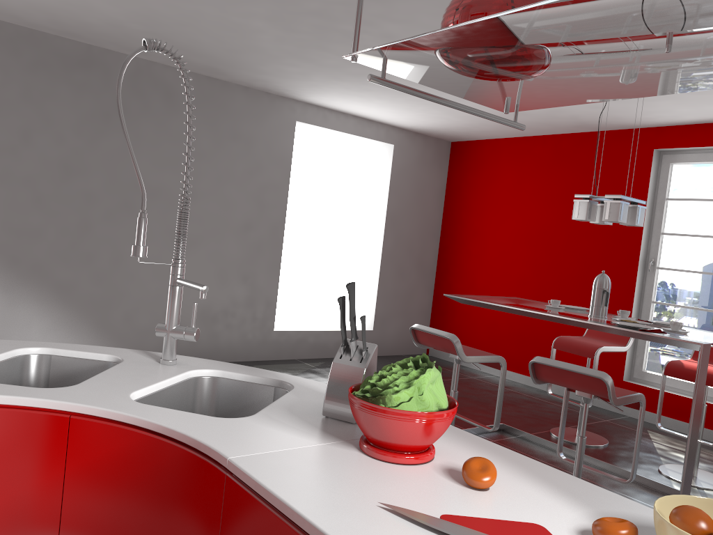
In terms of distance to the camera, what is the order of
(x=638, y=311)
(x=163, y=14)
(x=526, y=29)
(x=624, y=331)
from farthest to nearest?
(x=638, y=311), (x=163, y=14), (x=624, y=331), (x=526, y=29)

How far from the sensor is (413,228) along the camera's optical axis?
723 centimetres

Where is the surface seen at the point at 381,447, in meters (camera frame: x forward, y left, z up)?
(1.23, -0.05, -0.36)

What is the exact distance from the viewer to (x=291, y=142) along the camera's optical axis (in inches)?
240

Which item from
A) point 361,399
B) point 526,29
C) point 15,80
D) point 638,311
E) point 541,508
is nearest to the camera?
point 526,29

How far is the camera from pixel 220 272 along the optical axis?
18.9ft

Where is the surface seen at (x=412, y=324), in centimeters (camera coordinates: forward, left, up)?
(739, -67, -68)

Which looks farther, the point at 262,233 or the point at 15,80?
the point at 262,233

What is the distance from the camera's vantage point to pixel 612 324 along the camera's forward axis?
3.35 meters

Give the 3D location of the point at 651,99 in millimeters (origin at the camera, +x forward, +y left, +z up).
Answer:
(4670, -2230, 1267)

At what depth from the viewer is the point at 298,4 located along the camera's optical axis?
3526mm

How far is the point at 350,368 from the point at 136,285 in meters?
4.27

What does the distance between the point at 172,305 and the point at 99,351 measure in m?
0.30

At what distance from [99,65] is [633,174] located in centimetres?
471

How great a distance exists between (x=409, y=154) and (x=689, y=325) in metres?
3.38

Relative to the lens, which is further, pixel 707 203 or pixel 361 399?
pixel 707 203

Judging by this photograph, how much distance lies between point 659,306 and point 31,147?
17.7 feet

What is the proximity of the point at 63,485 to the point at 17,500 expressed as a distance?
0.11 m

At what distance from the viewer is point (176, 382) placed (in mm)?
1701

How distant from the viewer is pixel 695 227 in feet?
17.4

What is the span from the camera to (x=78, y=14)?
164 inches

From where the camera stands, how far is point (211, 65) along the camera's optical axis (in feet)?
16.8

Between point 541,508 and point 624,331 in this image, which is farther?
point 624,331
